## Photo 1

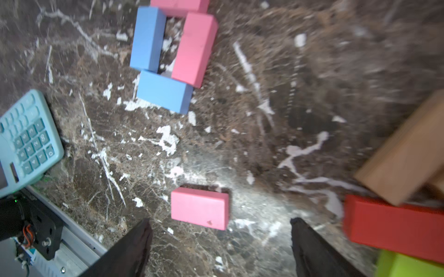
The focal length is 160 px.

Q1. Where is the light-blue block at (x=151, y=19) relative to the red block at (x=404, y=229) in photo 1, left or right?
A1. left

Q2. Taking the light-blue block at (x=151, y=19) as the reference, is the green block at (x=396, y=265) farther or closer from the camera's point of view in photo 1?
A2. closer

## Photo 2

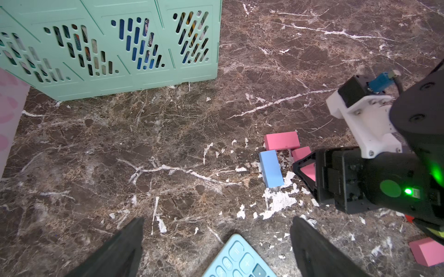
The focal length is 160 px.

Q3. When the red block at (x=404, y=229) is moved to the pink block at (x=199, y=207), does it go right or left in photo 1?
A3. left

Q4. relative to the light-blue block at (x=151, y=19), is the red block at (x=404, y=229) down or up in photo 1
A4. down

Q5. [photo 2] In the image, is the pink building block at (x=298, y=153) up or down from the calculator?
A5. up

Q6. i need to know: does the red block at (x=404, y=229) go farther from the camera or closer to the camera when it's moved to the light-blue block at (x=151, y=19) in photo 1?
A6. farther

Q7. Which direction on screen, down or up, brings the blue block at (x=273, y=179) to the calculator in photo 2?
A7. down

